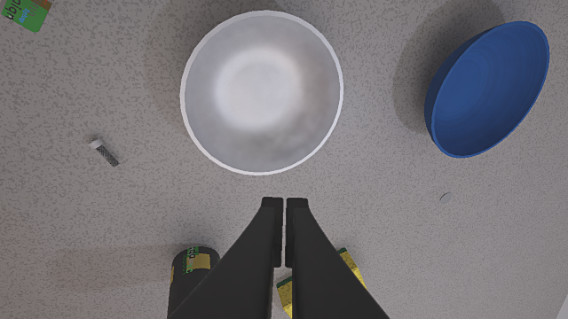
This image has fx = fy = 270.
Compute the depth of the bowl at (261,92) in camera coordinates. 23.3 cm
Need depth of the can at (189,273) from the camera. 26.3 cm
Do you think the coin at (445,198) or the bolt at (103,151) is closer to the camera? the bolt
Which is closer to where the photo was taken from, pixel (238,218) or pixel (351,228)? pixel (238,218)
Taking 60 cm as the threshold, is pixel (423,151) beyond it from the camera? no
depth from camera for pixel (425,11) 24.5 cm
Report the depth value at pixel (281,128). 25.2 cm
Is the camera more than 10 cm away from pixel (166,49)? yes
